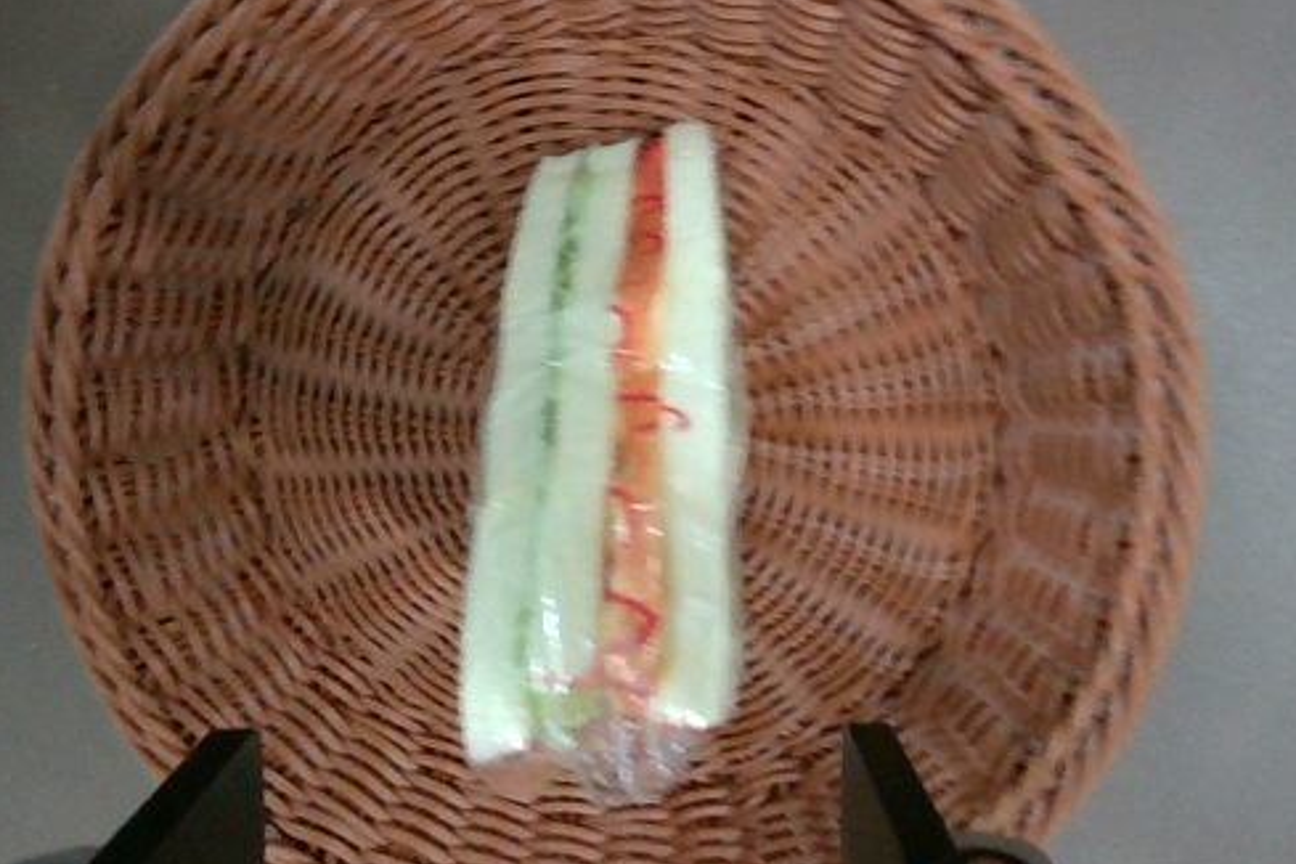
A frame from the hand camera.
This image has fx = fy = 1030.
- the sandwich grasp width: 5 cm
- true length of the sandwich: 15 cm
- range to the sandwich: 21 cm
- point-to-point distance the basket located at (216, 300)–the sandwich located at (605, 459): 15 cm
